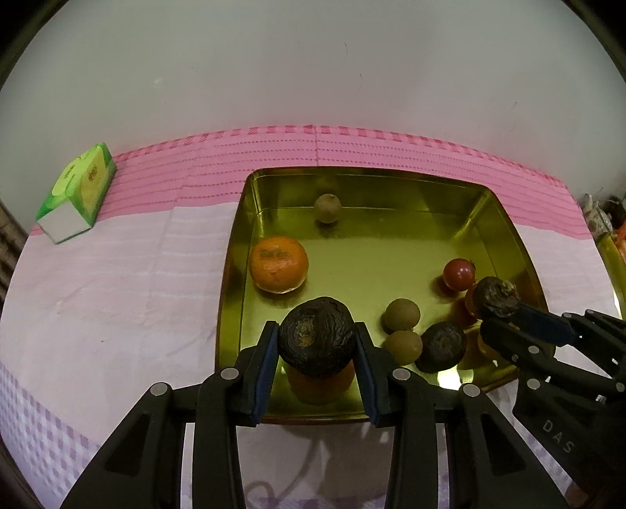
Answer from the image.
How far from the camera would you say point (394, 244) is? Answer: Roughly 20.7 centimeters
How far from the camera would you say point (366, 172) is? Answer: Roughly 18.8 centimeters
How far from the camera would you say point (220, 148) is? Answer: Roughly 28.0 centimeters
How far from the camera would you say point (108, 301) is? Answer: Roughly 16.5 centimeters
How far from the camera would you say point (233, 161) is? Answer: Roughly 26.6 centimeters
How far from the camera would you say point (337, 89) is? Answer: Roughly 25.9 centimeters
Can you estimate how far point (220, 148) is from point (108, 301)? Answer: Roughly 23.3 centimeters
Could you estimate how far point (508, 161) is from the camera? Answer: Roughly 30.8 centimeters
